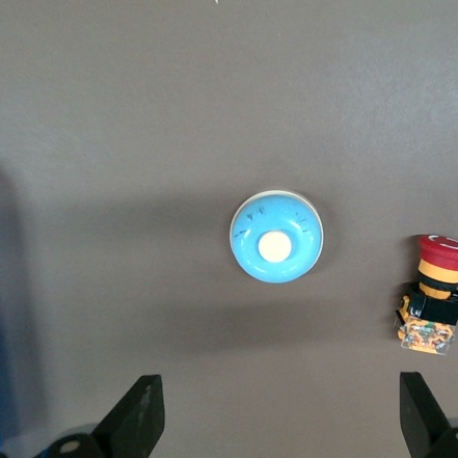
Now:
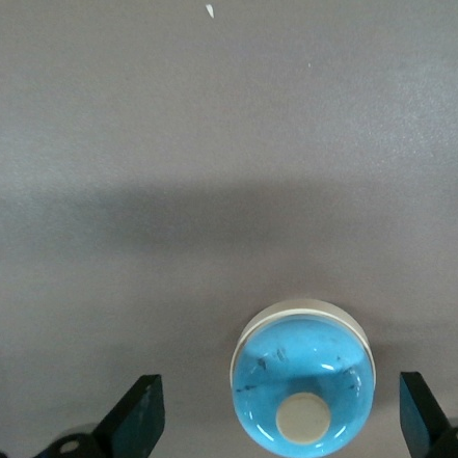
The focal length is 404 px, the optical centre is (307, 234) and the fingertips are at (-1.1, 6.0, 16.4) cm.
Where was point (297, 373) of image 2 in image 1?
[271, 220]
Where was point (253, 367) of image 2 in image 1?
[245, 220]
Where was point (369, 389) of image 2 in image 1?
[316, 235]
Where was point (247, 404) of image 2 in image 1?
[241, 242]
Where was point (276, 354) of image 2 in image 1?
[258, 210]
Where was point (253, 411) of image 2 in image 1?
[245, 245]
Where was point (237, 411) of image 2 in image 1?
[235, 250]
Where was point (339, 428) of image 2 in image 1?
[297, 255]
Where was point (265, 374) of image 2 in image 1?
[252, 222]
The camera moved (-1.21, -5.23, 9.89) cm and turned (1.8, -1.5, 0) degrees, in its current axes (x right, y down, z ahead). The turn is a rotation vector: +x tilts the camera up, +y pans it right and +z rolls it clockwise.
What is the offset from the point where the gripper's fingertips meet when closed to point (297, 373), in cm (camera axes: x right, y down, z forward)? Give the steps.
Same point in image 1: (271, 220)
Lens distortion: small
With the camera's turn undone = (271, 220) rotated by (-1.8, 1.5, 0) degrees = (282, 233)
Shift in y = 233 - 373 = -140 px
Pixels from centre = 233 - 234 = -1 px
Depth = (focal length * move down - pixels from centre * move ahead) / shift = (404 * (-5.23) - (-1) * 9.89) / (-140) = (-2112.92 - (-9.89)) / (-140) = -2103.03 / (-140) = 15.0 cm
Right of the camera = (x - centre x) * depth / focal length = (297 - 307) * 15.0 / 404 = -0.4 cm
Down from the camera = (y - centre y) * depth / focal length = (373 - 234) * 15.0 / 404 = 5.2 cm
From the fingertips = (right, down, depth) - fingertips = (-0.4, 5.2, 15.0) - (-1.1, 6.0, 16.4) = (0.7, -0.8, -1.4) cm
Between the fingers? yes
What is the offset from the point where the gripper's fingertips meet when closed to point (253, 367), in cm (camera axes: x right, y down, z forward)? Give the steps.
Same point in image 1: (245, 220)
Lens distortion: small
With the camera's turn undone = (245, 220) rotated by (-1.8, 1.5, 0) degrees = (256, 233)
Shift in y = 233 - 367 = -134 px
Pixels from centre = 233 - 234 = -1 px
Depth = (focal length * move down - pixels from centre * move ahead) / shift = (404 * (-5.23) - (-1) * 9.89) / (-134) = (-2112.92 - (-9.89)) / (-134) = -2103.03 / (-134) = 15.7 cm
Right of the camera = (x - centre x) * depth / focal length = (253 - 307) * 15.7 / 404 = -2.1 cm
Down from the camera = (y - centre y) * depth / focal length = (367 - 234) * 15.7 / 404 = 5.2 cm
From the fingertips = (right, down, depth) - fingertips = (-2.1, 5.2, 15.7) - (-1.1, 6.0, 16.4) = (-1.0, -0.8, -0.7) cm
Between the fingers? yes
